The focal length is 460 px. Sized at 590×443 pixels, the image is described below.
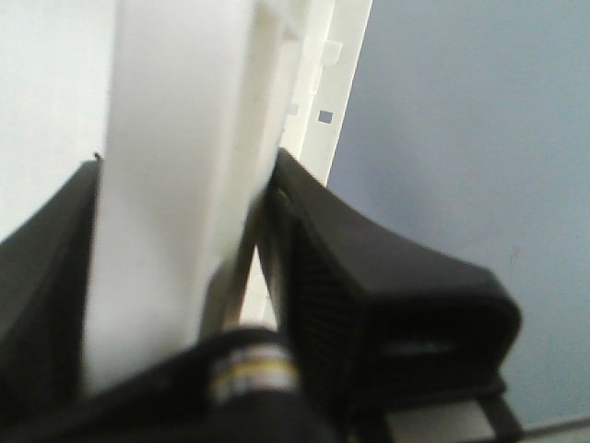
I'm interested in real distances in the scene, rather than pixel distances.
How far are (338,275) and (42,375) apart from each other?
4.7 centimetres

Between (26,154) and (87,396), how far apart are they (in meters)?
0.293

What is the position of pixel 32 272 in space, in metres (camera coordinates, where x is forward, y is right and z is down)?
(0.070, -0.040, 0.010)

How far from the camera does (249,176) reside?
0.294 feet

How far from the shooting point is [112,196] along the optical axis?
2.90 inches

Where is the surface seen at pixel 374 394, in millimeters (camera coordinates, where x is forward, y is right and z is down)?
(61, 11, 25)

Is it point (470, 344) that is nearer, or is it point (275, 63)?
point (470, 344)

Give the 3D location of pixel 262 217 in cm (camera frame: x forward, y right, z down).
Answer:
(11.1, -0.8, 0.3)

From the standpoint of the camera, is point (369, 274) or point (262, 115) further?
point (262, 115)

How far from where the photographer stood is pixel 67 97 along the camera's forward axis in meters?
0.319

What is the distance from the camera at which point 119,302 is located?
0.076 meters

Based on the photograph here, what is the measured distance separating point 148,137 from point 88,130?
285 millimetres

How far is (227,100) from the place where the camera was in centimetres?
7.0

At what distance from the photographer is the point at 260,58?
7.8cm

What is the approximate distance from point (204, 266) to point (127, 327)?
0.052 feet

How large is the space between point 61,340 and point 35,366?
11 mm

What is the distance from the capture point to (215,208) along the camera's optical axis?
7.5 centimetres

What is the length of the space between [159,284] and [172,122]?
26mm

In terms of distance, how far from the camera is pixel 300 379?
86 millimetres

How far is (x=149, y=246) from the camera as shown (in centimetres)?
7.4
